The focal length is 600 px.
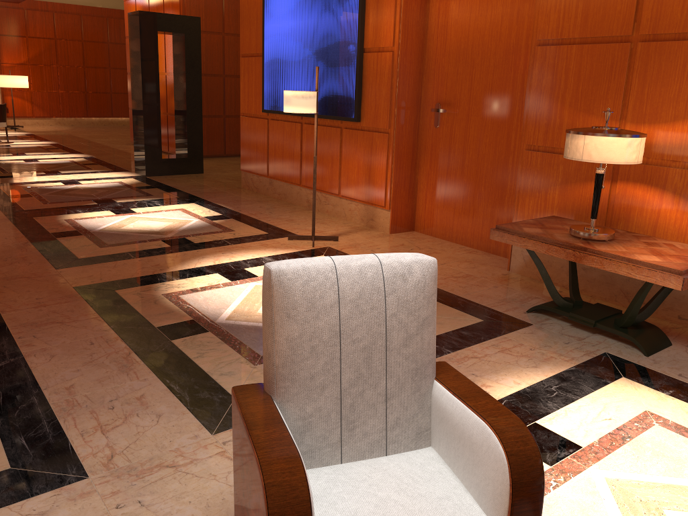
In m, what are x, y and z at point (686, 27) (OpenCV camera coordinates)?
(2.15, -1.30, 3.74)

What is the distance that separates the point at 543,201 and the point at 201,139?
664 cm

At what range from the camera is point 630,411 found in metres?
2.88

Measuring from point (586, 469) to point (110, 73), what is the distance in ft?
66.9

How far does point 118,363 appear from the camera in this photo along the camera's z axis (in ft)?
10.4

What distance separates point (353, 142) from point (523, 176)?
7.28 feet

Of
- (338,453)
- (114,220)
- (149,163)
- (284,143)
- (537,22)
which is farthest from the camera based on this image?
(149,163)

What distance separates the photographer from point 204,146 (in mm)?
12017

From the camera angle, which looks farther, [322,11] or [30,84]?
[30,84]

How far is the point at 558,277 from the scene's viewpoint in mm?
4729

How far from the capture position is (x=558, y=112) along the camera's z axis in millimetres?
4511

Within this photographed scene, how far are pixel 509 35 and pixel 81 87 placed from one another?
57.4ft

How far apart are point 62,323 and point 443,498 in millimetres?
2855

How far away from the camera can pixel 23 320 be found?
3680 mm

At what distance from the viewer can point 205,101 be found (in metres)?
11.8

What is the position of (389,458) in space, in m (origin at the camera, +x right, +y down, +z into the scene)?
(0.14, 0.68, 1.81)

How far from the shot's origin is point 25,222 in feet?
20.3

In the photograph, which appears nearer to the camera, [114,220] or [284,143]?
[114,220]

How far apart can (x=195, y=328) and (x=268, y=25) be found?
16.4 ft

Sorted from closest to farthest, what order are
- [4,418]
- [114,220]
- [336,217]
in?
[4,418] → [114,220] → [336,217]

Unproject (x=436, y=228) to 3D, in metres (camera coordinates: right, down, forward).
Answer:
(0.96, -0.06, 6.18)

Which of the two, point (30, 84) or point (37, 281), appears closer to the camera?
point (37, 281)

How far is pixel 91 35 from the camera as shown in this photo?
19132 millimetres
